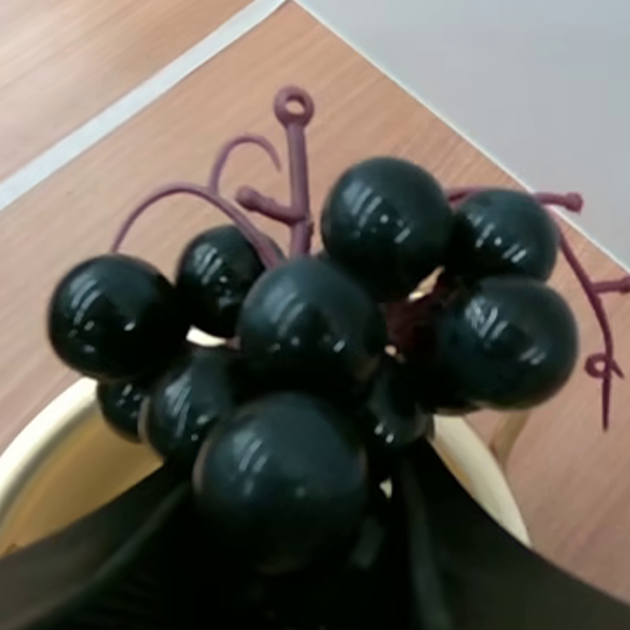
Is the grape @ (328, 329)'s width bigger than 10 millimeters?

yes

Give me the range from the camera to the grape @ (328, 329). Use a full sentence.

Along the camera's viewing axis, the grape @ (328, 329) is 9.5 centimeters out.

